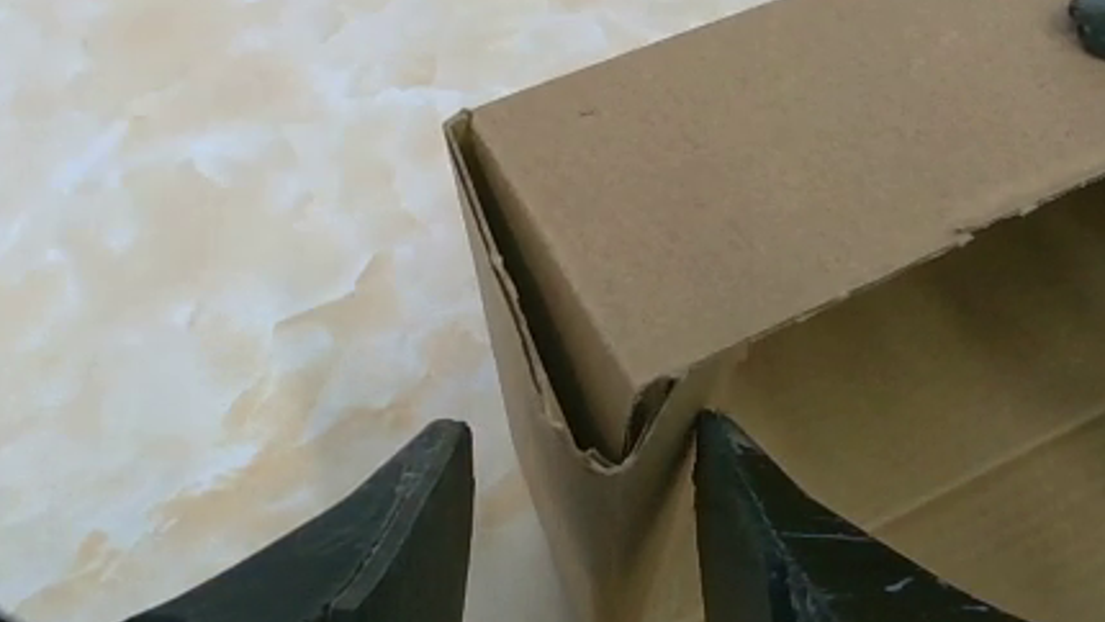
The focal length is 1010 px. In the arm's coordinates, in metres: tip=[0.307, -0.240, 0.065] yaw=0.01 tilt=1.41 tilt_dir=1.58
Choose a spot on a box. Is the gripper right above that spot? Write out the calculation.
Box: at (864, 219)
Where the gripper would land: (579, 441)
Offset right in the image ≈ 0.033 m
Offset up in the image ≈ 0.010 m
Image right, in the arm's axes = (cos(yaw), sin(yaw)) = (cos(0.01), sin(0.01)) = (1.000, 0.010)
Image up, in the arm's axes = (-sin(yaw), cos(yaw)) = (-0.010, 1.000)
Move = offset right × image right + offset up × image up = 0.033 × (1.000, 0.010) + 0.010 × (-0.010, 1.000) = (0.033, 0.010) m
New position = tip + move = (0.307, -0.240) + (0.033, 0.010) = (0.340, -0.230) m
Distance to move = √(0.033² + 0.010²) = 0.034 m
Lined up (within 0.02 m)? 0.034 ≥ 0.02, so no
